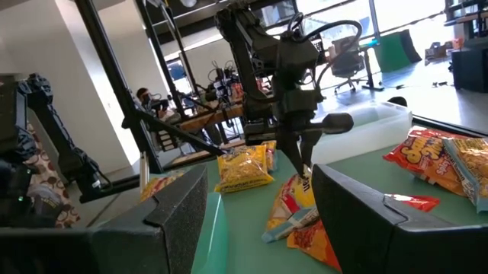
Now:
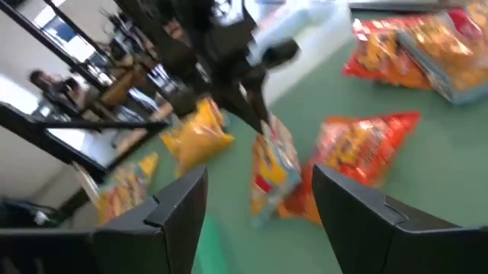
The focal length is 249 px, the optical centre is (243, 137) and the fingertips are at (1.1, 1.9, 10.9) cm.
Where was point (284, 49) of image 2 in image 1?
[342, 120]
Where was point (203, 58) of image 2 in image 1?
[277, 108]
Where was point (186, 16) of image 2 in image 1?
[279, 76]
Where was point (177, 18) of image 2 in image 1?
[273, 75]
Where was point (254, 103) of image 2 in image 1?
[303, 150]
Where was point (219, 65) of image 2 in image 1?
[286, 115]
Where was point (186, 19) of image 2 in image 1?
[278, 78]
